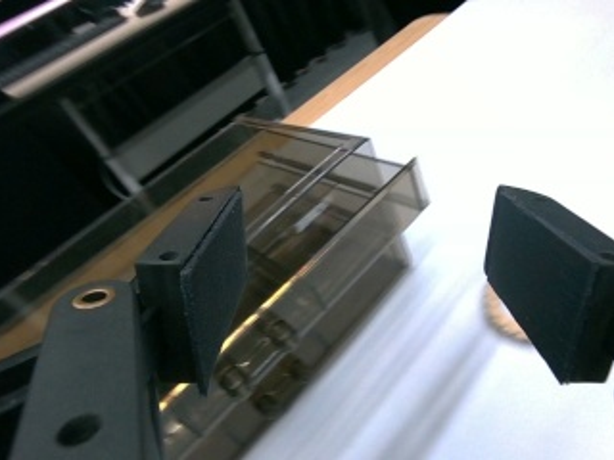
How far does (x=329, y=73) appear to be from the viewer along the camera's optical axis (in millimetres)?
2248

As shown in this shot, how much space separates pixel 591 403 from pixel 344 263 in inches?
5.16

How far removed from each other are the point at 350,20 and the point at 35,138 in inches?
68.03

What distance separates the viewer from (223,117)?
1.844 meters

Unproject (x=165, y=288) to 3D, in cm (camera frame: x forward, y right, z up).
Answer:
(7.6, -2.5, -1.0)

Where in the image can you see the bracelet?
[495,321]

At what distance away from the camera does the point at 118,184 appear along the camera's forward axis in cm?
161.5

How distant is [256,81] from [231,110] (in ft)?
0.630

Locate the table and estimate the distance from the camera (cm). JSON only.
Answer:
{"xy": [603, 106], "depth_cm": 32.7}

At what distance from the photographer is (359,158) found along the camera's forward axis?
0.223m

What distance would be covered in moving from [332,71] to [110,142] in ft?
4.023

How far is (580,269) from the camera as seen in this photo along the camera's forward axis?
7.1 centimetres

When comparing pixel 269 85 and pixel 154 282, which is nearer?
pixel 154 282

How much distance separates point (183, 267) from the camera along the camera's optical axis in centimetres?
7.5

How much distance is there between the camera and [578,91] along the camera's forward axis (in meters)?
0.355

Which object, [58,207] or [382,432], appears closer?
[382,432]

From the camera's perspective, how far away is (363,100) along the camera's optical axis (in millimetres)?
508

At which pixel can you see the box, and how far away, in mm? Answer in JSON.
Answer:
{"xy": [315, 221], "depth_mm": 221}

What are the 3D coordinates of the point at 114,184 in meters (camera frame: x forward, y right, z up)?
(1.606, -0.716, 0.169)
